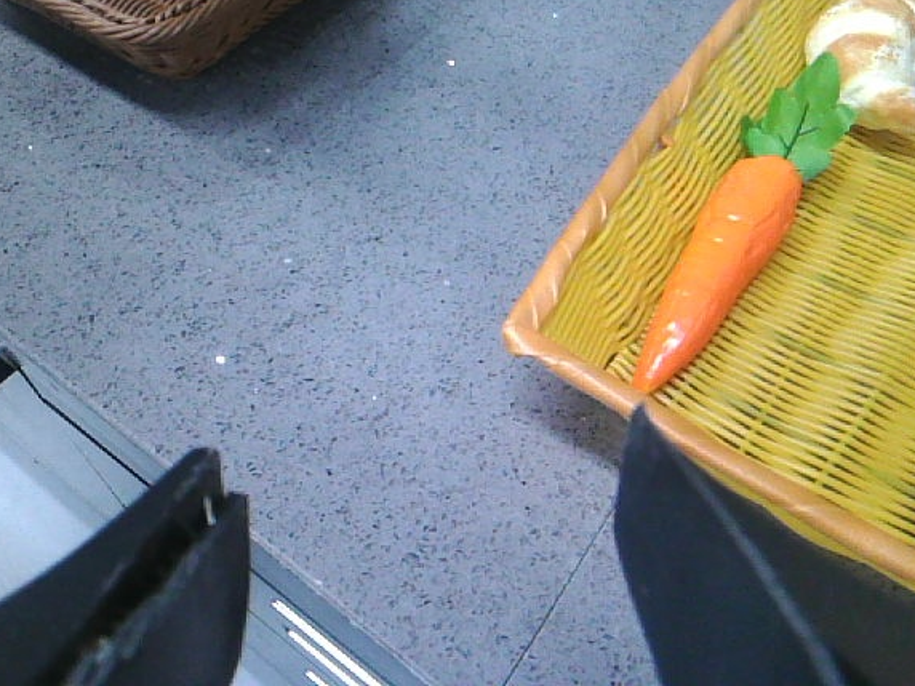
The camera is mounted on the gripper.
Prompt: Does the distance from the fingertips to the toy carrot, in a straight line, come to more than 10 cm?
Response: yes

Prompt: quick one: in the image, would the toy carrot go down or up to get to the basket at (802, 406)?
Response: down

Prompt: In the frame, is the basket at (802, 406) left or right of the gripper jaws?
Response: right

